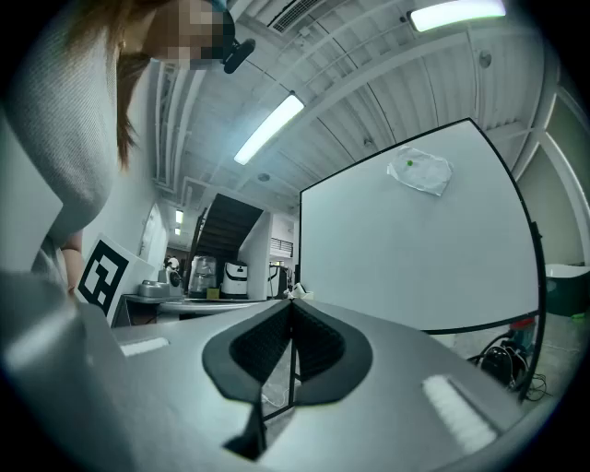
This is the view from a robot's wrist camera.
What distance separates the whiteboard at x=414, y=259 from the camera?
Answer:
420 mm
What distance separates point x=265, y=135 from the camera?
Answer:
1286 mm
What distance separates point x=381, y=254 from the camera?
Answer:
520 mm
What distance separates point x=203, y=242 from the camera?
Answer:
3105 mm
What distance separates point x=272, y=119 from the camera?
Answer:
1104 mm
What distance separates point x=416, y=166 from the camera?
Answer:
458 mm
